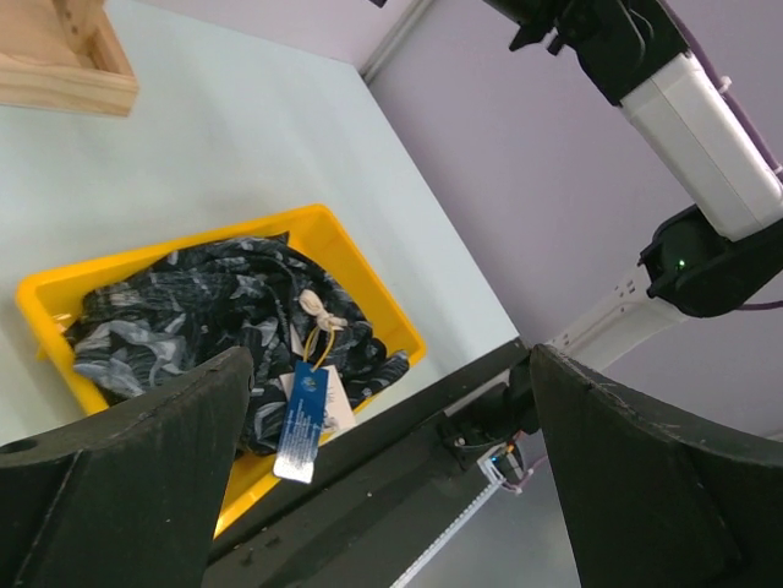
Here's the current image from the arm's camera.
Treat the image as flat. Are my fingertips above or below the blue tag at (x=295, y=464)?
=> The fingertips appear above the blue tag at (x=295, y=464) in the image.
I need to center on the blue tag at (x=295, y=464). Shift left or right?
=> Going by the photo, left.
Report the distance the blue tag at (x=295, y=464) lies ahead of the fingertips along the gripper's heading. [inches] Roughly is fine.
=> Close to 3 in.
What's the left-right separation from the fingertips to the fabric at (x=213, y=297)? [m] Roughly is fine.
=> I'd say 0.18 m to the left.
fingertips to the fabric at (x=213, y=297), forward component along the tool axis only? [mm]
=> Approx. 224 mm.
